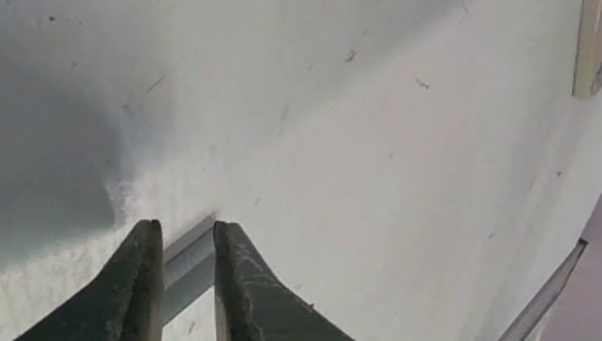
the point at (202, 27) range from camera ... 13.7cm.
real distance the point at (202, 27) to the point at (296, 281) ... 12.6cm.
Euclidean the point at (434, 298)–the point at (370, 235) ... 16.5cm.
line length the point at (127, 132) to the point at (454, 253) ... 30.4cm.
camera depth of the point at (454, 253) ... 41.0cm.
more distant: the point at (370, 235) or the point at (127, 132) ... The point at (370, 235).
